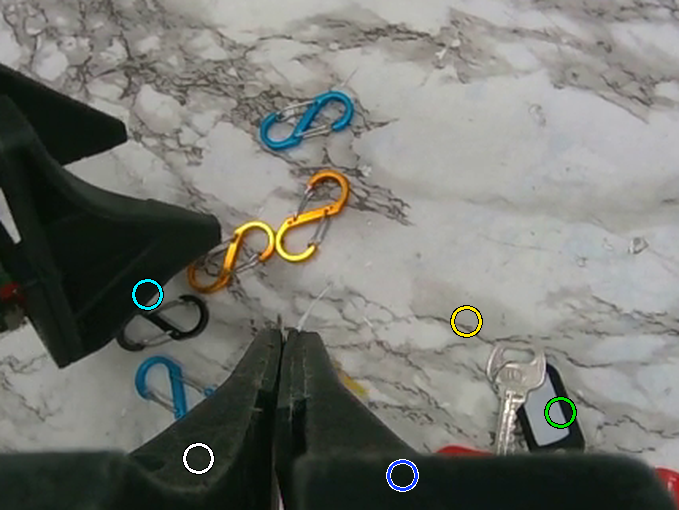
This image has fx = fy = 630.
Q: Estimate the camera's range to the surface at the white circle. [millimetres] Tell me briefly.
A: 74 millimetres, roughly.
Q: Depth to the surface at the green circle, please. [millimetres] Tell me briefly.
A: Close to 254 millimetres.
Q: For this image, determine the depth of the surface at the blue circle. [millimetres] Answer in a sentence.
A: The surface at the blue circle sits about 33 millimetres away.
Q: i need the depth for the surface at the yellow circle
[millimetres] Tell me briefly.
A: 287 millimetres or so.
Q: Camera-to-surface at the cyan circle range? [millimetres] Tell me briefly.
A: Looks like 249 millimetres.
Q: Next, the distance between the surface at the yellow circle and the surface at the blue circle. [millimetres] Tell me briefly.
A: ~261 millimetres
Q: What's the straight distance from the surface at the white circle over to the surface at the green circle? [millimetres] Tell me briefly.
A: Somewhere around 212 millimetres.
